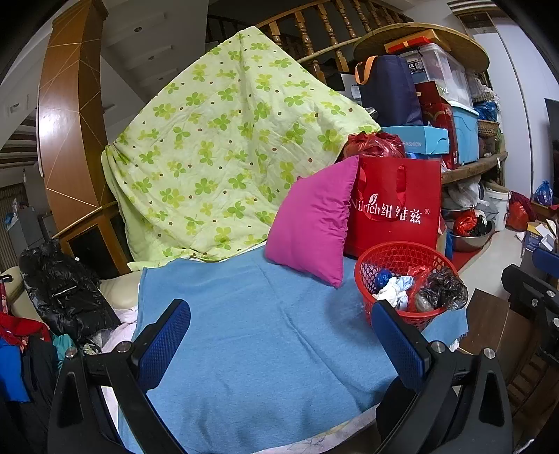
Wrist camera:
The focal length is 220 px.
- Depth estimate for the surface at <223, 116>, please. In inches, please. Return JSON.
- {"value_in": 41.2}
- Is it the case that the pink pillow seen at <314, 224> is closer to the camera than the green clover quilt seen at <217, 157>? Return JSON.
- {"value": true}
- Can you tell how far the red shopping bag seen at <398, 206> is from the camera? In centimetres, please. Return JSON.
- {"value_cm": 50.4}
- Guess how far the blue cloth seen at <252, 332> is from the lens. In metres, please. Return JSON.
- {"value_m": 0.507}
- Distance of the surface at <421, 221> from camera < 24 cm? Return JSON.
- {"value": false}
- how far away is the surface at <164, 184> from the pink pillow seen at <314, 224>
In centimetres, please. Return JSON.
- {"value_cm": 88.3}
